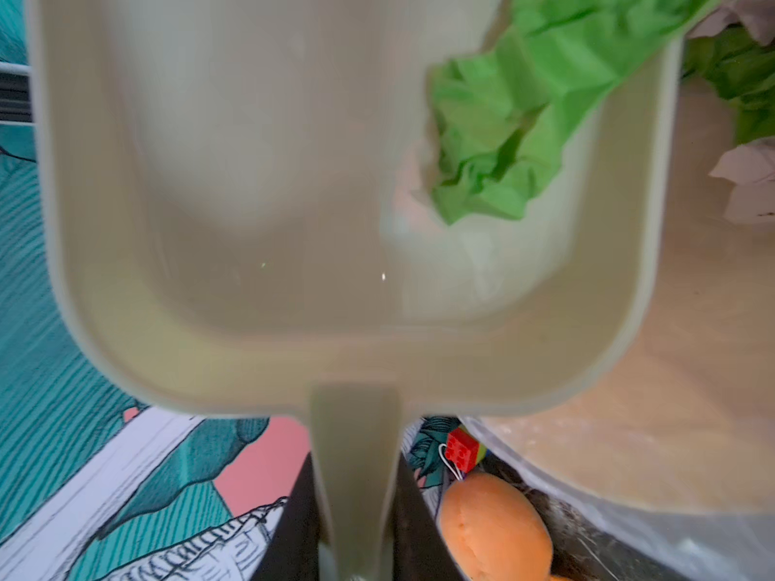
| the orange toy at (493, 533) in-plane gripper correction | right: 15.0 centimeters, down: 29.4 centimeters |
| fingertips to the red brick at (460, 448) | 34.8 centimeters |
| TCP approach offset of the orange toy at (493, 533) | 13.5 centimeters |
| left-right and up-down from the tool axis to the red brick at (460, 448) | right: 12.9 centimeters, down: 25.3 centimeters |
